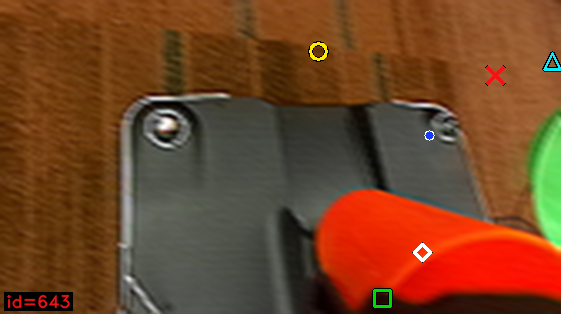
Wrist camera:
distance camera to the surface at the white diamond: 11 centimetres.
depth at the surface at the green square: 9 centimetres.
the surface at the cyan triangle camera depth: 112 centimetres.
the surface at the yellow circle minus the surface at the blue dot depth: 25 centimetres.
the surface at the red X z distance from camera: 107 centimetres.
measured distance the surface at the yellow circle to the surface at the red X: 67 centimetres.
